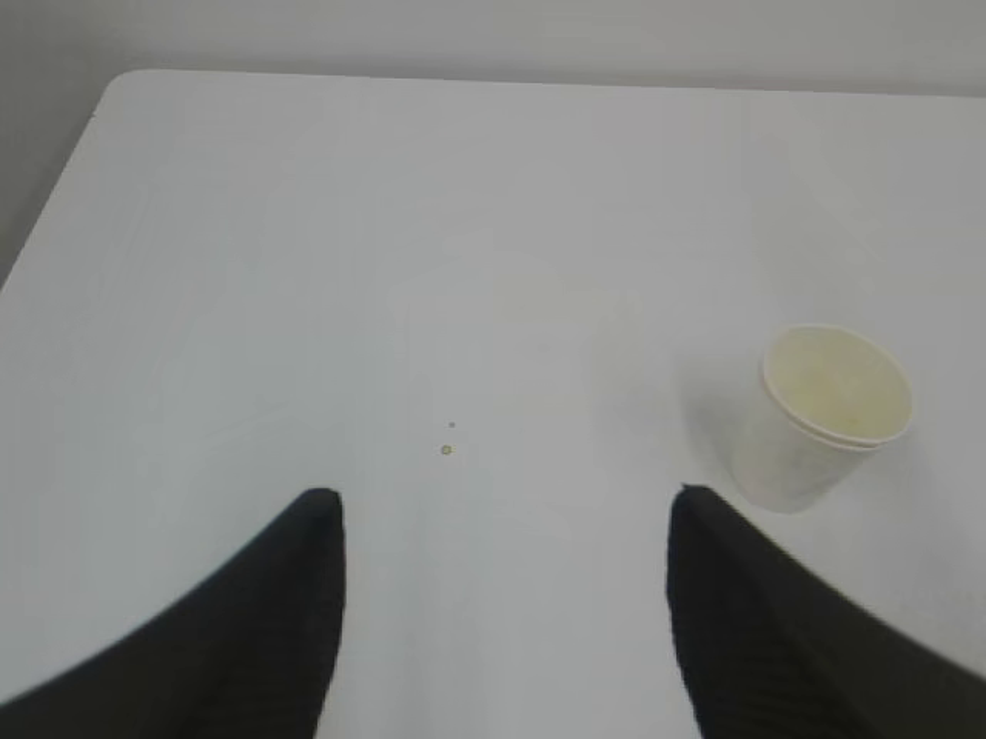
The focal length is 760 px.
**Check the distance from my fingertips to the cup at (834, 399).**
I'd put it at 13.4 inches.

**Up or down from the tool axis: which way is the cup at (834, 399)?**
It's down in the gripper's frame.

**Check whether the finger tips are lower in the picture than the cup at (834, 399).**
Yes.

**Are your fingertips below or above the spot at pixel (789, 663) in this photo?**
The fingertips appear above the spot at pixel (789, 663) in the photo.

